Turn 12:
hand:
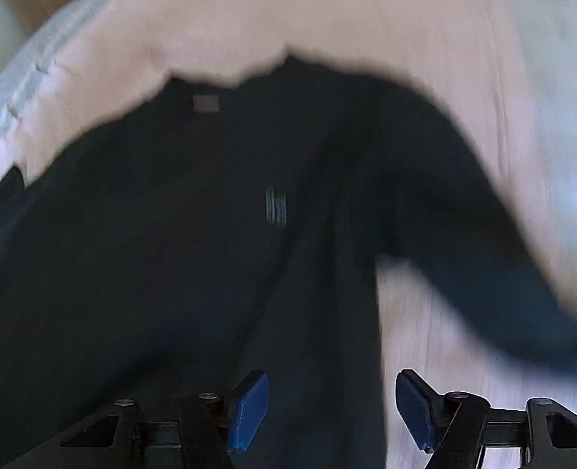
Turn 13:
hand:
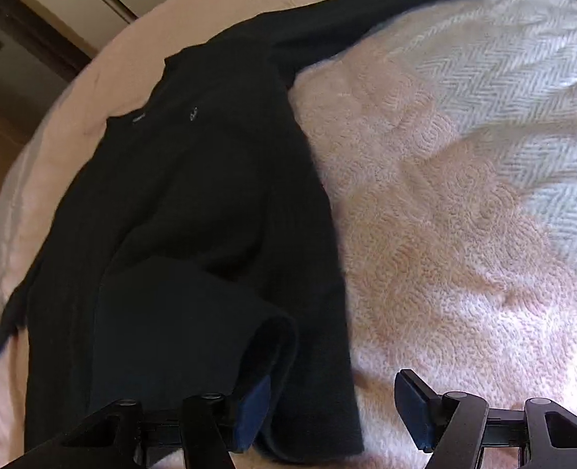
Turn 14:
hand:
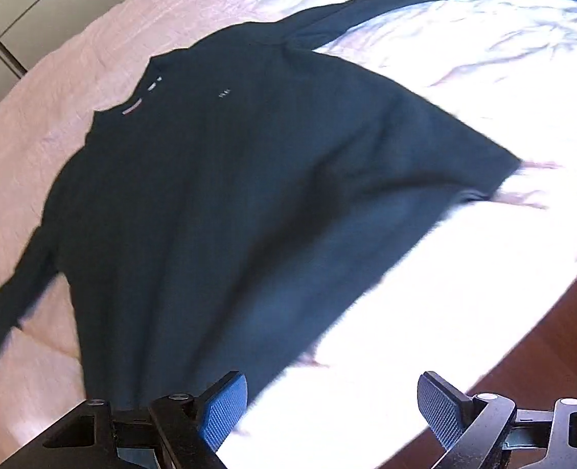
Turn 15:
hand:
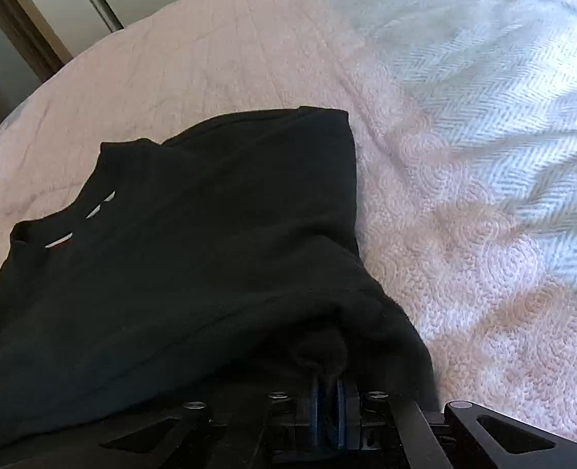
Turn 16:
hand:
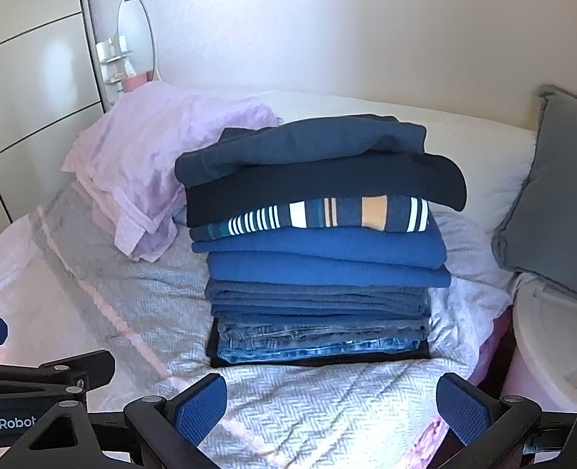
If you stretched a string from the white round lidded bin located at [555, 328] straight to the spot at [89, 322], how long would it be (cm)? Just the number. 100.8
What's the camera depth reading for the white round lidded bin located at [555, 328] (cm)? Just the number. 59.2
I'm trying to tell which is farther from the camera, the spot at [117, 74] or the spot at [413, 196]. spot at [117, 74]
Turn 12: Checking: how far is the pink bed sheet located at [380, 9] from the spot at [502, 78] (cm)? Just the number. 20.5
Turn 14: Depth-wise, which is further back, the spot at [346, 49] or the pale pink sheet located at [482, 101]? spot at [346, 49]
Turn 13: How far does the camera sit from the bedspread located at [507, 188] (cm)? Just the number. 20.1
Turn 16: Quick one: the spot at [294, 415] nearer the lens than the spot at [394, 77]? yes
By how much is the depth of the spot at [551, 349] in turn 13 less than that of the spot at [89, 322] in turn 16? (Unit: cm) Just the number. 63.3
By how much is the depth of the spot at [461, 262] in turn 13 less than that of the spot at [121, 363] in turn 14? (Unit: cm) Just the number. 18.6
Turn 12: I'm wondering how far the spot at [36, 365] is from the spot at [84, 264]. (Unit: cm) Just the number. 9.1
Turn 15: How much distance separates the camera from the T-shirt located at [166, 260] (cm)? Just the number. 21.1
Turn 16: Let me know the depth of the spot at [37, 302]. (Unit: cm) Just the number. 87.6
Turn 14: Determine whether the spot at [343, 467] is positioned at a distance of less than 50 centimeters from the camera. yes
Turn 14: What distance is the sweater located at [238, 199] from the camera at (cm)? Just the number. 43.7
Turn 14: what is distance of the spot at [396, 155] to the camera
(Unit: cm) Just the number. 39.7
